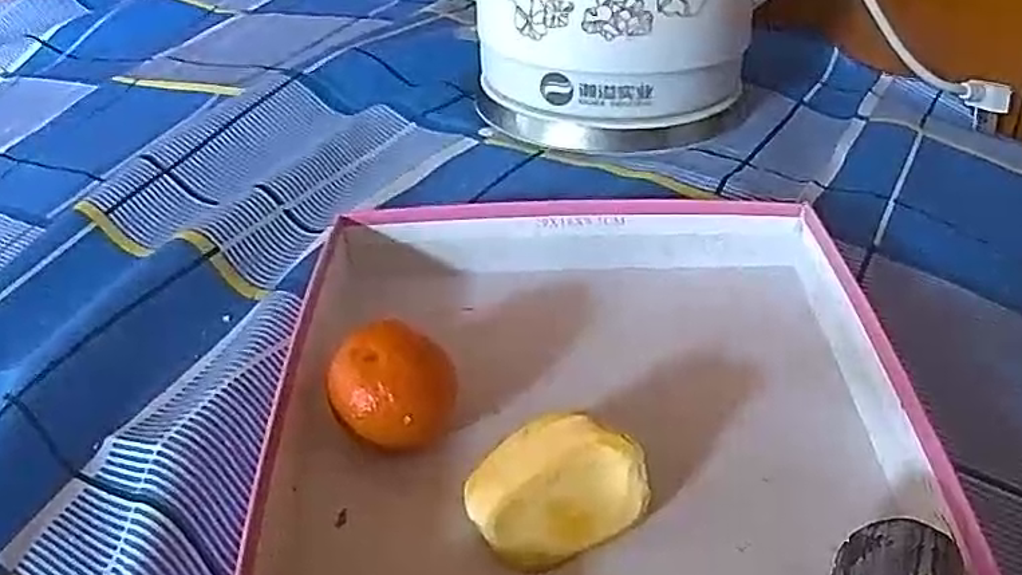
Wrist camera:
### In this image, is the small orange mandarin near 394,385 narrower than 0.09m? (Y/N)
Y.

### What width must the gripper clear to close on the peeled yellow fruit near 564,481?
0.048m.

